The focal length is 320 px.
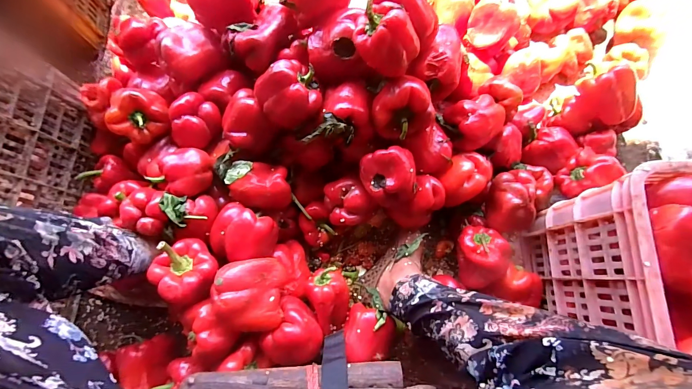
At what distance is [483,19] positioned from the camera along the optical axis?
60.4 centimetres

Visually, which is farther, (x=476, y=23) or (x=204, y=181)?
(x=476, y=23)

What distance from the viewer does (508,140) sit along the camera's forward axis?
0.587 meters

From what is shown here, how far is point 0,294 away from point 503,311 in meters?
0.531

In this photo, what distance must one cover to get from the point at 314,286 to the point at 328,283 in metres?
0.026

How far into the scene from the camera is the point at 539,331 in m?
0.326

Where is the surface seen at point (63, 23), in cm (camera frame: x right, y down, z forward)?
(-60.4, -36.7, 69.4)

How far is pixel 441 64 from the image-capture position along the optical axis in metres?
0.505

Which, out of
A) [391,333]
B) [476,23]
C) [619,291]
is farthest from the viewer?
[476,23]

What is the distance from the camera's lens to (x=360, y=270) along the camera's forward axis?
24.58 inches

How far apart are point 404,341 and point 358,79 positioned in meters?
0.475

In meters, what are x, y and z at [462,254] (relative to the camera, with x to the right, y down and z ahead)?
(0.203, 0.105, 0.565)

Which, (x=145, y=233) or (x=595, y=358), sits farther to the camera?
(x=145, y=233)

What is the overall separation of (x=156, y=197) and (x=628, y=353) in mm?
603

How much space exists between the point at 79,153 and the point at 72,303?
0.289 metres

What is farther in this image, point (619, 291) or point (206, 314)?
point (206, 314)

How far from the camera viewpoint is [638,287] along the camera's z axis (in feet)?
1.197

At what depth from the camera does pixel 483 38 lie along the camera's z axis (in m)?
0.616

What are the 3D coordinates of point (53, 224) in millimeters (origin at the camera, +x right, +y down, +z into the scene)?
(-361, 37, 400)

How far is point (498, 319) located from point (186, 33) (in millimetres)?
639

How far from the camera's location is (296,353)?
0.509m

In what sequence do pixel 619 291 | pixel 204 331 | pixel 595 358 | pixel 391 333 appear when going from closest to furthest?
pixel 595 358, pixel 619 291, pixel 204 331, pixel 391 333

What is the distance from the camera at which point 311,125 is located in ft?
1.776
